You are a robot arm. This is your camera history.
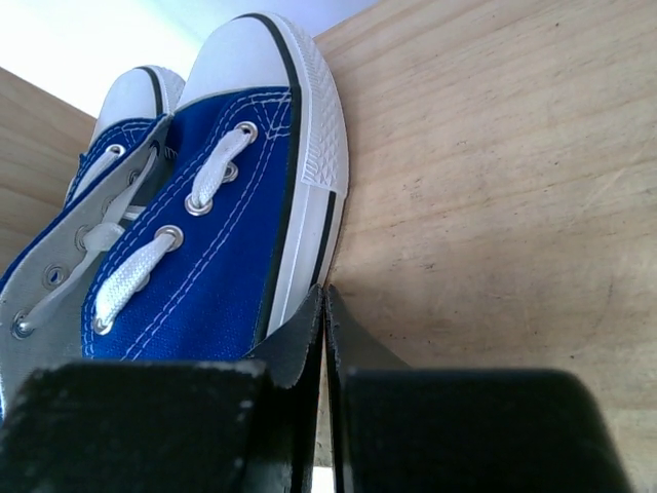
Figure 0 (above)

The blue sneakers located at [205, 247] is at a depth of 144 millimeters.
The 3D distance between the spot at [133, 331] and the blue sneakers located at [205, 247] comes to 37 millimeters.
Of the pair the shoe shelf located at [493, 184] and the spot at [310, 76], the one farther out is the spot at [310, 76].
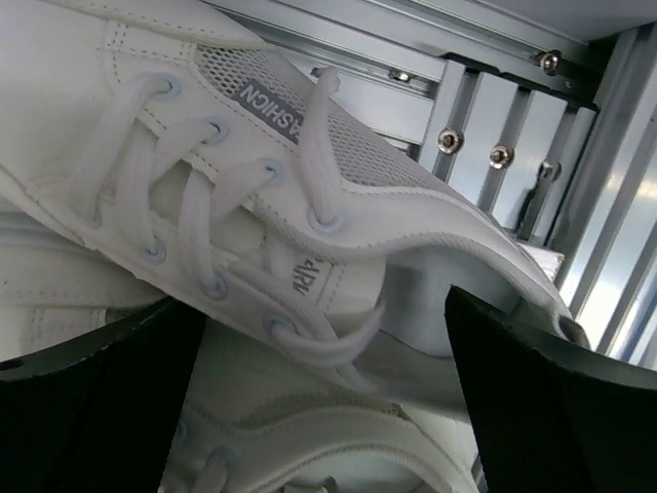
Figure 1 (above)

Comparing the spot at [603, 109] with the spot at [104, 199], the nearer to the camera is the spot at [104, 199].
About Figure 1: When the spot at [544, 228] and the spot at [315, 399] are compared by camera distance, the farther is the spot at [544, 228].
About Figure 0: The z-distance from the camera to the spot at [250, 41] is 181 millimeters.
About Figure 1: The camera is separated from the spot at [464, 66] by 190 millimeters.
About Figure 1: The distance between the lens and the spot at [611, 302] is 219 millimeters.
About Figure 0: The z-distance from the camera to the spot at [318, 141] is 149 millimeters.
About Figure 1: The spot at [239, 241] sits 105 millimeters from the camera.
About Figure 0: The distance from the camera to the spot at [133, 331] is 136 millimeters.
